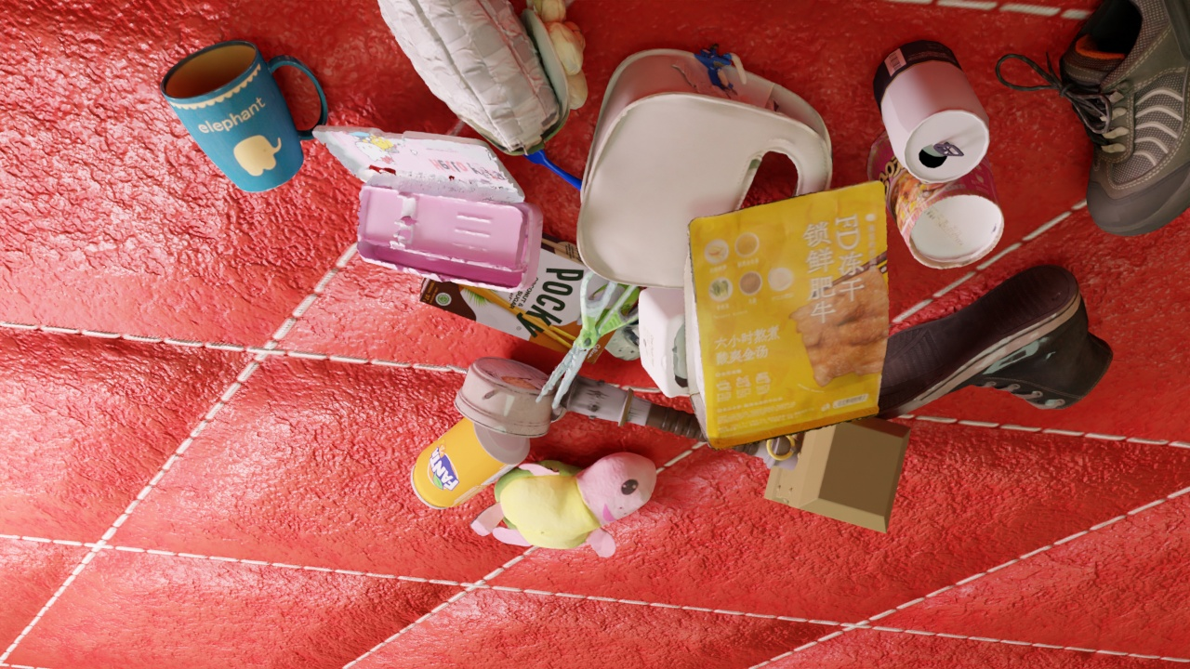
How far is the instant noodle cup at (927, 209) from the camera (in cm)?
68.7
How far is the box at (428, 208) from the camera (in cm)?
71.5
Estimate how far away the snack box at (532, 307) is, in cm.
81.3
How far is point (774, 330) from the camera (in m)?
0.69
